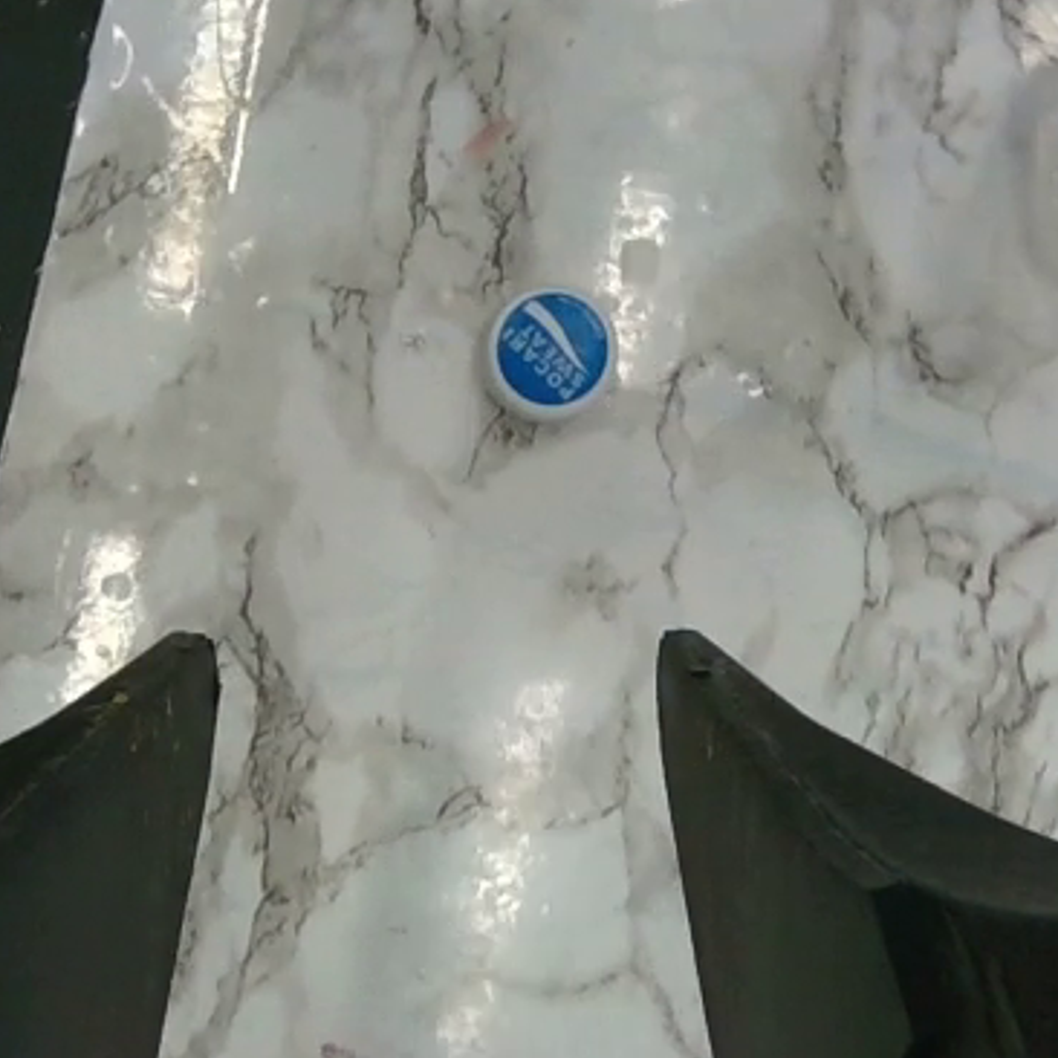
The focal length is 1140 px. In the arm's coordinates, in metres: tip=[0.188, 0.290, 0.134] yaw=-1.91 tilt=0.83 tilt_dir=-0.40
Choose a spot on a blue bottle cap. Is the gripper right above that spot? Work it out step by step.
Blue bottle cap: pixel (550, 339)
Spot straight below the gripper: (419, 575)
Offset right in the picture ≈ 0.029 m
Offset up in the picture ≈ 0.053 m
Picture right, in the arm's axes = (cos(yaw), sin(yaw)) = (cos(-1.91), sin(-1.91)) = (-0.333, -0.943)
Picture up, in the arm's axes = (-sin(yaw), cos(yaw)) = (0.943, -0.333)
Move = offset right · picture right + offset up · picture up = 0.029 · (-0.333, -0.943) + 0.053 · (0.943, -0.333) = (0.040, -0.045) m
Target = tip + move = (0.188, 0.290) + (0.040, -0.045) = (0.228, 0.245) m
Length of the move = √(0.040² + (-0.045)²) = 0.060 m
Lined up (within 0.02 m)? 0.060 ≥ 0.02, so no
